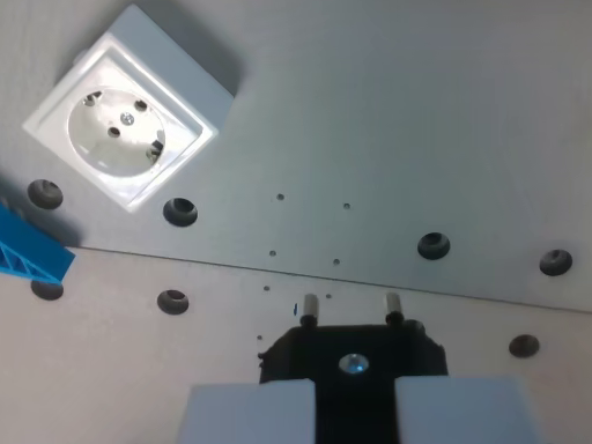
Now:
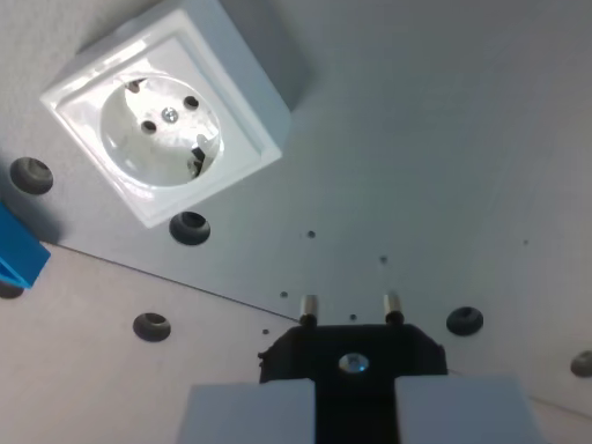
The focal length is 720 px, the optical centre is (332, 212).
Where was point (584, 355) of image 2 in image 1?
[553, 255]
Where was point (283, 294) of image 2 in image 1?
[272, 252]
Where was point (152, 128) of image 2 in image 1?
[116, 133]
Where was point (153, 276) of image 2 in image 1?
[162, 259]
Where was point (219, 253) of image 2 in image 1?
[209, 229]
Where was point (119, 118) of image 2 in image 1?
[87, 129]
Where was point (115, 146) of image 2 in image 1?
[87, 152]
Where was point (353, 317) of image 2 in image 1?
[336, 262]
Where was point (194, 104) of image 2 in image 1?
[144, 106]
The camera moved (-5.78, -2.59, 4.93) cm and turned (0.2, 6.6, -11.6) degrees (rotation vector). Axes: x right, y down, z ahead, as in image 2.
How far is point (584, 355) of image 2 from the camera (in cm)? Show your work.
Same point in image 1: (553, 255)
Lens distortion: small
Without the rotation = (553, 255) rotated by (-0.2, -6.6, 11.6) degrees = (453, 290)
Parallax in x = 453 - 584 = -131 px
Pixels from centre = 453 - 332 = 121 px
Depth = (focal length · move right - pixels from centre · move ahead) / parallax = (720 · (-5.78) - 121 · 4.93) / (-131) = (-4161.6 - 596.53) / (-131) = -4758.13 / (-131) = 36.3 cm
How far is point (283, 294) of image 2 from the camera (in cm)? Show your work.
Same point in image 1: (272, 252)
Lens distortion: small
Without the rotation = (272, 252) rotated by (-0.2, -6.6, 11.6) degrees = (181, 234)
Parallax in x = 181 - 283 = -102 px
Pixels from centre = 181 - 332 = -151 px
Depth = (focal length · move right - pixels from centre · move ahead) / parallax = (720 · (-5.78) - (-151) · 4.93) / (-102) = (-4161.6 - (-744.43)) / (-102) = -3417.17 / (-102) = 33.5 cm
